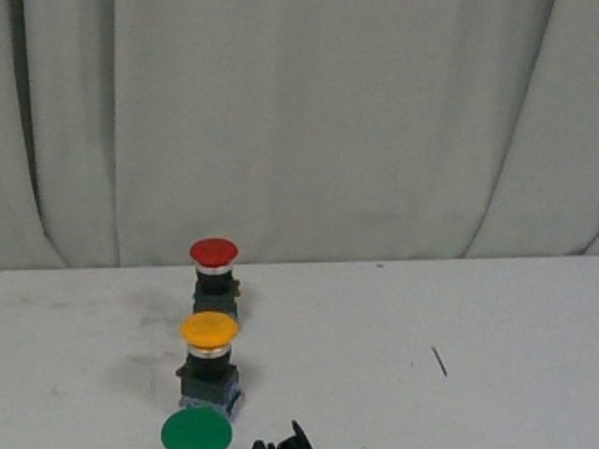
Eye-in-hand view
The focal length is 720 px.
Q: Can you tell how far the spot at (x=344, y=429) is from the camera? [mm] Leave out the unit.
A: 494
Q: For this image, determine the depth of the spot at (x=98, y=270). [mm] Leave out the unit.
A: 675
Q: Tell me how far it is between the spot at (x=317, y=250) and the spot at (x=176, y=29). [mm] Leave out the unit.
A: 247
Q: How much distance separates the camera from the spot at (x=180, y=256)? [mm] Leave out the unit.
A: 680
Q: Please tell me the depth of the spot at (x=476, y=125) as seen from the camera. [mm] Leave out the unit.
A: 643
Q: From this vantage point, how far off is the spot at (x=317, y=250)? [mm] Leave out the unit.
A: 696
Q: How far is the spot at (x=344, y=429) away from the spot at (x=355, y=397)? [mm] Leave out the unit.
A: 37
